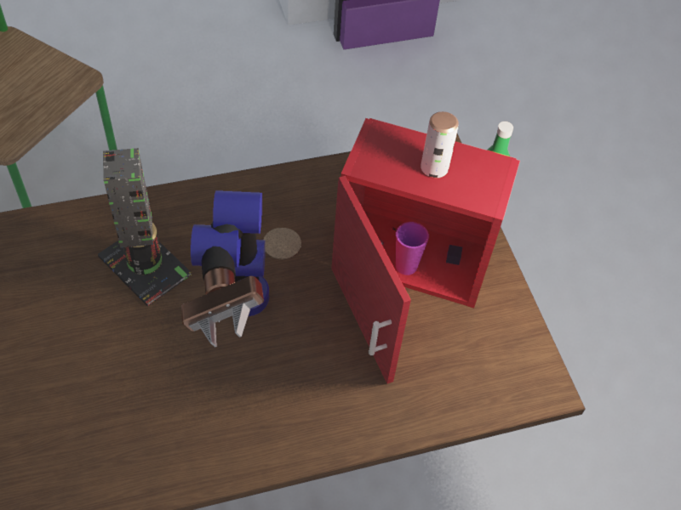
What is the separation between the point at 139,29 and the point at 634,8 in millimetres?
2043

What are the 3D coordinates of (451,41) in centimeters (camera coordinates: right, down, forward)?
(44.4, -85.5, 363.7)

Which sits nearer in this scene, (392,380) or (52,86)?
(392,380)

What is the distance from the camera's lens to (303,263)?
199.5 centimetres

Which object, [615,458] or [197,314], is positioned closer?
[197,314]

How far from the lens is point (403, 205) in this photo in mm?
2004

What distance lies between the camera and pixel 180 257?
1.988m

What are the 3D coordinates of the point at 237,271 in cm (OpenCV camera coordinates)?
(-20.2, 3.3, 178.9)

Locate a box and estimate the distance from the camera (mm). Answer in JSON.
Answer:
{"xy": [128, 196], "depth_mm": 1721}

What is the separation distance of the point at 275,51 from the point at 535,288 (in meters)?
1.396

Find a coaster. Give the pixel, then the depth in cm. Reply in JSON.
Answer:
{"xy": [282, 243], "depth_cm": 201.8}

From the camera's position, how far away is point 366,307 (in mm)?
1813

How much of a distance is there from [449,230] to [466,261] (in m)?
0.079

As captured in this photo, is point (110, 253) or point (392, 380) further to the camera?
point (110, 253)

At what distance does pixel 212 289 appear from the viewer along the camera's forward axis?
5.046ft

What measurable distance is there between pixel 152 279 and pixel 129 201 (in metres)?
0.256

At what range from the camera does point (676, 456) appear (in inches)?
104.54

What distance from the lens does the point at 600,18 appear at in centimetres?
376.4

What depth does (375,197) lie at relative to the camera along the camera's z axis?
79.28 inches
